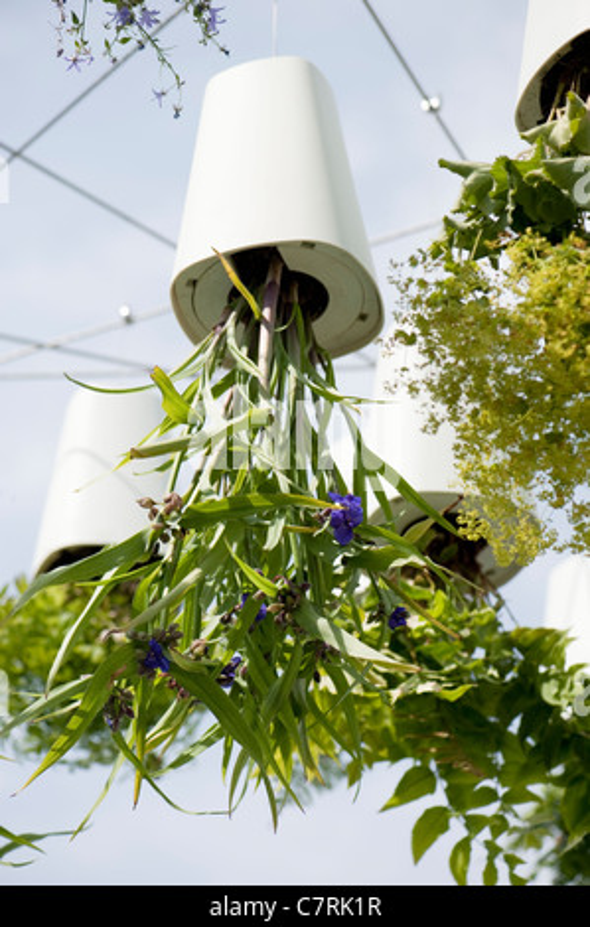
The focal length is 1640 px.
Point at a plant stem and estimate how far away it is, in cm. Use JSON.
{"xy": [269, 322], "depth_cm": 131.9}
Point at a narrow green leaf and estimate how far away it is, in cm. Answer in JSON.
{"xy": [87, 707], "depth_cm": 112.8}
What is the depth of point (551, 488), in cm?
116.7
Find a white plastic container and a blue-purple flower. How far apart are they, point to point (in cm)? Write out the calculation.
White plastic container: pixel (275, 200), depth ≈ 131.2 cm
Blue-purple flower: pixel (346, 517), depth ≈ 117.5 cm
Difference in the image plane ≈ 25.5 cm
Depth difference = 131.2 - 117.5 = 13.7 cm
Straight-line distance = √(difference in the image plane² + depth difference²) = √(25.5² + 13.7²) = 28.9 cm
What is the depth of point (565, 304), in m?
1.130
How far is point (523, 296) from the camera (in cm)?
115.1
